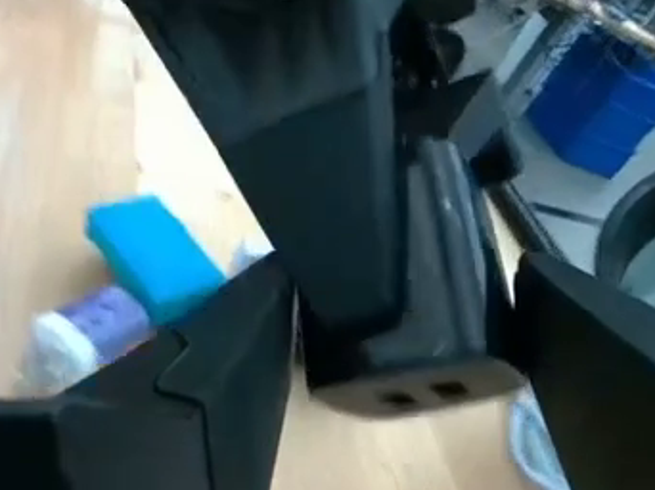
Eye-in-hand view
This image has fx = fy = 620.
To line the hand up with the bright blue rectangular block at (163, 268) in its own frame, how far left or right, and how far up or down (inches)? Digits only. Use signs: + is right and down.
(-3.4, 3.0)
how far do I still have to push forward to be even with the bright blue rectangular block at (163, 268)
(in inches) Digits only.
5.3
